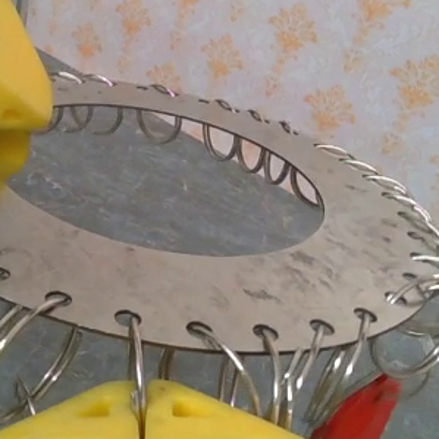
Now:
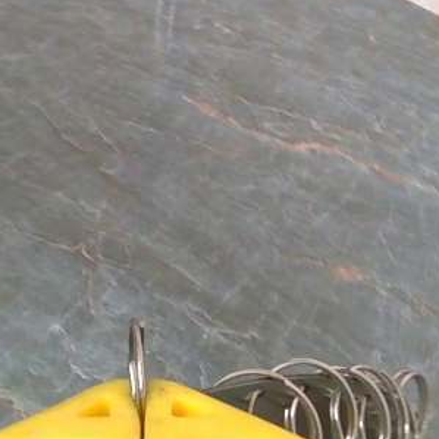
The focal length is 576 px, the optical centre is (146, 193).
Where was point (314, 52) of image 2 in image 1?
[136, 204]
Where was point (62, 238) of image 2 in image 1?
out of view
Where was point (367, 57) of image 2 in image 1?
[182, 208]
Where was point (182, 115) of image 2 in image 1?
hidden
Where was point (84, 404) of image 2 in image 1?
on the gripper
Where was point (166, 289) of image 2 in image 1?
out of view
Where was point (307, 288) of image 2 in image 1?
out of view
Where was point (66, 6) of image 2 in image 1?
out of view
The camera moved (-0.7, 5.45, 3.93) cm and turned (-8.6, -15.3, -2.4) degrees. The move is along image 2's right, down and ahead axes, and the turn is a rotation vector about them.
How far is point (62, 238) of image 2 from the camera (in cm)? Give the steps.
In image 1: out of view, so can't triangulate
Estimated depth ≈ 33.1 cm
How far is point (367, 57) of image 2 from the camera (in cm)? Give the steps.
In image 1: (182, 208)
Lens distortion: small
Without the rotation = (182, 208) rotated by (8.6, 15.3, 2.4) degrees = (345, 124)
Disparity in y = 124 - 57 = 67 px
Pixels from centre = 124 - 193 = -69 px
Depth = (focal length * move down - pixels from centre * move ahead) / disparity = (576 * 5.45 - (-69) * 3.93) / 67 = (3139.2 - (-271.17)) / 67 = 3410.37 / 67 = 50.9 cm
